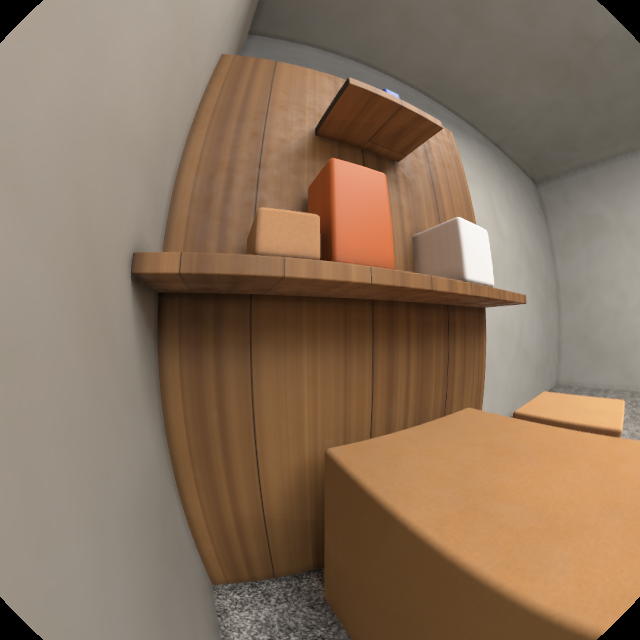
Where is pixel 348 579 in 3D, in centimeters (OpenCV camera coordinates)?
(5.2, 47.7, 29.2)

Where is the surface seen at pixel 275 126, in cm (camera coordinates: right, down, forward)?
(-11.4, -49.4, 51.3)

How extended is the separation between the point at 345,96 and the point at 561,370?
11.386ft

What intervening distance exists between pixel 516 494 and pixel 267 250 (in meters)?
0.47

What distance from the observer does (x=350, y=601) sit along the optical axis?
0.897ft

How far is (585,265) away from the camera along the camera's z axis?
68.20 inches

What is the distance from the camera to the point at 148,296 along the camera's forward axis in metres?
0.35

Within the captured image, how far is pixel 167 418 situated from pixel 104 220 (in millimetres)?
387

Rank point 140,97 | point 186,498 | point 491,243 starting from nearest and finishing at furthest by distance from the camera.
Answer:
point 140,97 < point 186,498 < point 491,243

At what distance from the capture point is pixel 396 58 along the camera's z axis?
105.1 cm

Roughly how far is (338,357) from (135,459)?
17.12 inches

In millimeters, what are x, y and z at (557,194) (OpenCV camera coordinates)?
(2981, -1575, 1919)

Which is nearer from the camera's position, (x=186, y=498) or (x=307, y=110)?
(x=186, y=498)

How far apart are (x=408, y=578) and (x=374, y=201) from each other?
1.911ft

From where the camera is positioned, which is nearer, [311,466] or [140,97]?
[140,97]

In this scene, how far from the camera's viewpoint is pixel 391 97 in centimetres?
41.1

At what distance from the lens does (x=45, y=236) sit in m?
0.09

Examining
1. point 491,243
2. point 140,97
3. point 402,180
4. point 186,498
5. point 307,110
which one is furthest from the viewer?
point 491,243

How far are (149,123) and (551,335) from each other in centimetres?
331.0

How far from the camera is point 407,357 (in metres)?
0.63

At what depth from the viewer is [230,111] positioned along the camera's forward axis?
1.536 ft

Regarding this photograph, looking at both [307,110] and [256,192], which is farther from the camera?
[307,110]

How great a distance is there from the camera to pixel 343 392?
0.56m
